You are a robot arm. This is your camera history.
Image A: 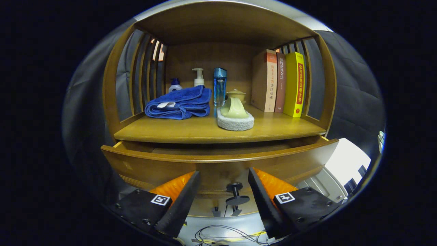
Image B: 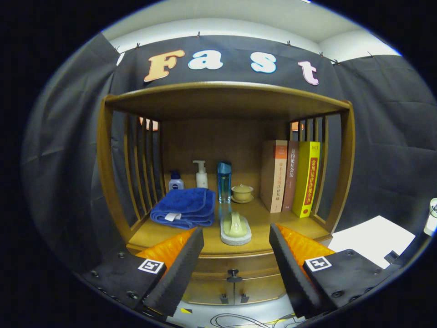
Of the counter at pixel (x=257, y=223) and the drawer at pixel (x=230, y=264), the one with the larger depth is the counter.
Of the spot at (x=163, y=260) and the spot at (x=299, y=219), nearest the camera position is the spot at (x=163, y=260).
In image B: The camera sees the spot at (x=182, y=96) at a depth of twenty-nine centimetres.
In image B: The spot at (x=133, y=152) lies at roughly forty centimetres from the camera.
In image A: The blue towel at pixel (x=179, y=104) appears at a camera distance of twenty-eight centimetres.
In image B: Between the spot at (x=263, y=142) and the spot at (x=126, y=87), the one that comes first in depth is the spot at (x=263, y=142).
